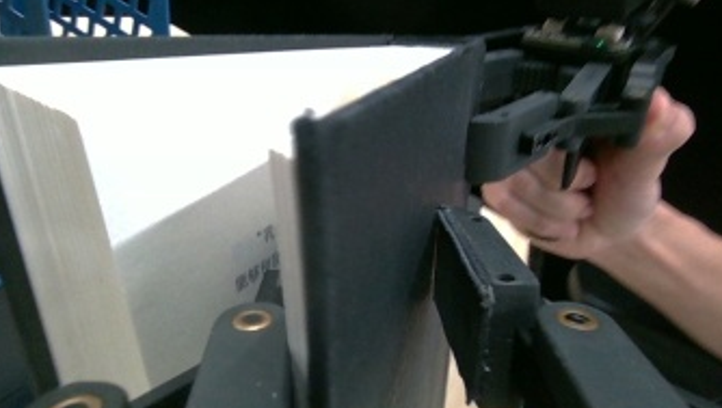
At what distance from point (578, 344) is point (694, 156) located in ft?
3.739

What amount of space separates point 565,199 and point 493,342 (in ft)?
0.606

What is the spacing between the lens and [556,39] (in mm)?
217

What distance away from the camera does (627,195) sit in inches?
8.99

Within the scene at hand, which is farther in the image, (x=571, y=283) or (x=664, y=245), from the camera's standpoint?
(x=571, y=283)

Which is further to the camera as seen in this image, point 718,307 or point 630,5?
point 718,307

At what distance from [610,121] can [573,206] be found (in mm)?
75

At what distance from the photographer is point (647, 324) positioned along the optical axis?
0.400 meters

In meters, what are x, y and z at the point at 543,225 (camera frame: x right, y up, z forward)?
(0.095, -0.011, 0.247)

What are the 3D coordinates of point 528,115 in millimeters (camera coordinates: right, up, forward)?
(55, 29, 158)

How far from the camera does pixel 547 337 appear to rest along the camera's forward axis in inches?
2.49

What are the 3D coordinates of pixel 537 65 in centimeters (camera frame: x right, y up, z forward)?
(8.1, 6.4, 22.1)

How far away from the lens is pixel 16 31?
0.250 m

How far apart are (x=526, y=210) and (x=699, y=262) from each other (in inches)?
5.80

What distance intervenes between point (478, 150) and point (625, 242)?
0.612 feet

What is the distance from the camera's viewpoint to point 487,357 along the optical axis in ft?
0.232

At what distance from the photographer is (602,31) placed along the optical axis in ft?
0.700

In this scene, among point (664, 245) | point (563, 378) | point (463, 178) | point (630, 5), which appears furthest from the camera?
point (664, 245)

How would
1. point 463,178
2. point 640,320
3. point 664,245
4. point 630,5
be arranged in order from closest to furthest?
point 463,178
point 630,5
point 664,245
point 640,320

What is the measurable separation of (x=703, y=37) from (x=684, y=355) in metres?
0.794

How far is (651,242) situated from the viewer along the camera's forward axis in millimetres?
293

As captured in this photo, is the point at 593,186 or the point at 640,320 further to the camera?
the point at 640,320

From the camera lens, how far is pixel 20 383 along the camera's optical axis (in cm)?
17.1
